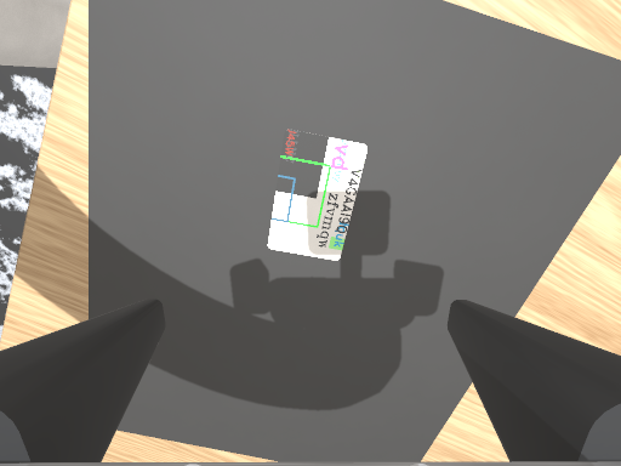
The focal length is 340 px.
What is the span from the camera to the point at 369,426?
32.3 cm

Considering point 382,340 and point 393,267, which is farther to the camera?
point 382,340

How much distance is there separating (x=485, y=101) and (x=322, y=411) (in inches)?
11.35

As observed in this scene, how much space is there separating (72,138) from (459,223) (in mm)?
264

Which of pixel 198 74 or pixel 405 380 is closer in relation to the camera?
pixel 198 74

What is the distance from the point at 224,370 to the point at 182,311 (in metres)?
0.070

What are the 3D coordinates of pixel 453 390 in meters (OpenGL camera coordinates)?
(0.128, -0.141, -0.301)

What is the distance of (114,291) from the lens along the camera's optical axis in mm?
265

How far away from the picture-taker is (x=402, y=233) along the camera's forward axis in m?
0.239

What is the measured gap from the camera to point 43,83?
0.968m

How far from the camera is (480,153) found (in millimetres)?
215

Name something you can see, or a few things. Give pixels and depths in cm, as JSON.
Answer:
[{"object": "card", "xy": [314, 194], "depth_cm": 22.8}]

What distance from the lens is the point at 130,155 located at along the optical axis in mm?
220

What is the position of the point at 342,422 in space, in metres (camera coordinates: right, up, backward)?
(0.031, -0.182, -0.321)

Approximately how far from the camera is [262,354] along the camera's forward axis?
28.8cm

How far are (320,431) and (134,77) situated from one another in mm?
333

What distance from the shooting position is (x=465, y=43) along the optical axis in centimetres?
19.0
